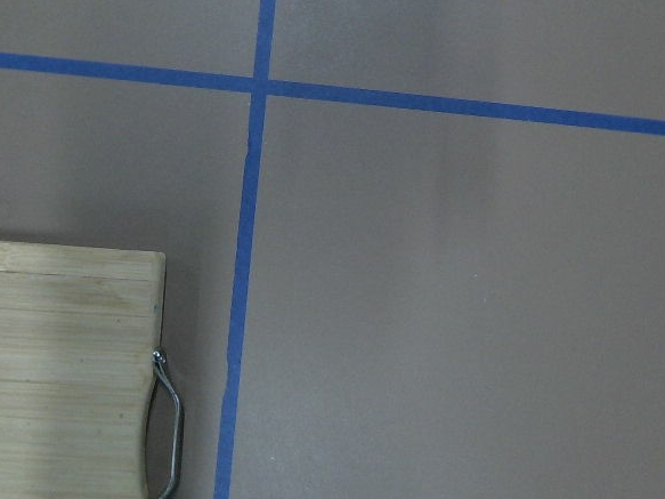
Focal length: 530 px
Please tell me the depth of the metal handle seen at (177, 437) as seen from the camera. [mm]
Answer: 347 mm
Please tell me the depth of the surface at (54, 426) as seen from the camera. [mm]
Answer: 328 mm
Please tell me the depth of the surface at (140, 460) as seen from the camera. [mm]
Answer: 332 mm
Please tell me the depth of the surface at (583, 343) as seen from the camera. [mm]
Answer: 363 mm
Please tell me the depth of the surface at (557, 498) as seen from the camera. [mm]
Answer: 362 mm
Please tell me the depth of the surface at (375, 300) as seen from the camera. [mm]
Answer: 356 mm
